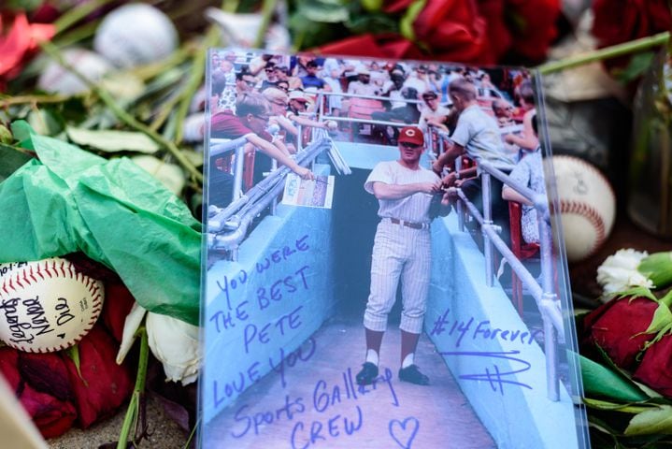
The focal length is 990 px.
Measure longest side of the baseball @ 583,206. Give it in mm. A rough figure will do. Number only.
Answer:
72
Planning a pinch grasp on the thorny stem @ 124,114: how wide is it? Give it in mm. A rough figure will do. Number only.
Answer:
7
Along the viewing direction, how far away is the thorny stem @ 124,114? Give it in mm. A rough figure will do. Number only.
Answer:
708
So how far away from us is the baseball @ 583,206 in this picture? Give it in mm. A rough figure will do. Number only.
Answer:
718
